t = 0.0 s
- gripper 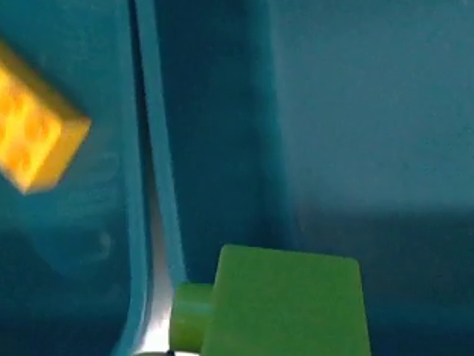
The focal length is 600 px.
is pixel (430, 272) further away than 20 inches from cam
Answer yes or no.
no
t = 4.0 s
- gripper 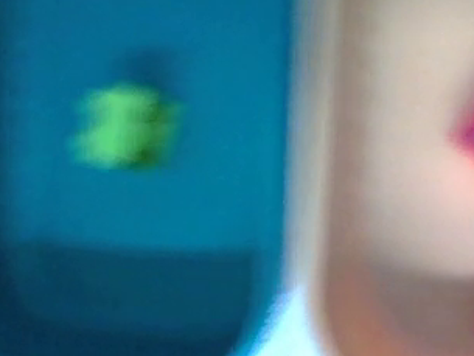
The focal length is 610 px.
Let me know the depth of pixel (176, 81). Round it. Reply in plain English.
Approximately 11 inches.
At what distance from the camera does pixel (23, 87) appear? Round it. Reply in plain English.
Approximately 12 inches.
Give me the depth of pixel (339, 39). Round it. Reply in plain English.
Estimated at 9 inches.
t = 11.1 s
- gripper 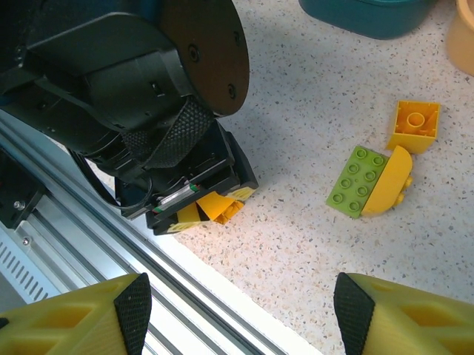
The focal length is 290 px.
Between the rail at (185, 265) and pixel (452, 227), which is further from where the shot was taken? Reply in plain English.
The rail at (185, 265) lies farther out.
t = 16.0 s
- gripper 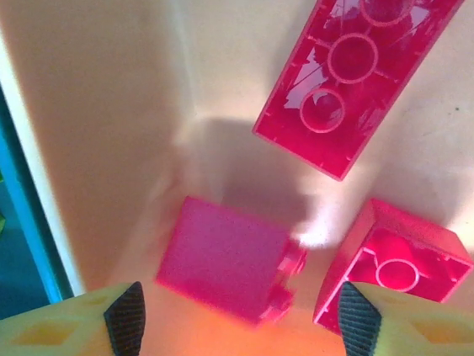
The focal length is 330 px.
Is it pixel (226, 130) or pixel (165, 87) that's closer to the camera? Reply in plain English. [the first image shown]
Going with pixel (165, 87).
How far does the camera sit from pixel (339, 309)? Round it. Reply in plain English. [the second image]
Around 9 inches.
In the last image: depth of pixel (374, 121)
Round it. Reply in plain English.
It's roughly 4 inches from the lens.
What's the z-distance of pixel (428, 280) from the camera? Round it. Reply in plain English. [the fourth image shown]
Roughly 4 inches from the viewpoint.
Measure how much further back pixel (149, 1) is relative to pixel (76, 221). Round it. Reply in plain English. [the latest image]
About 1 inch.
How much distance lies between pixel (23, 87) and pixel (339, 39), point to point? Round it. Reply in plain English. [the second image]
They're about 7 inches apart.
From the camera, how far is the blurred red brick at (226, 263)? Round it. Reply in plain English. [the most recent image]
5 inches from the camera.
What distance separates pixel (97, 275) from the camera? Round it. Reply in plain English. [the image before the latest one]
Depth: 13 inches.
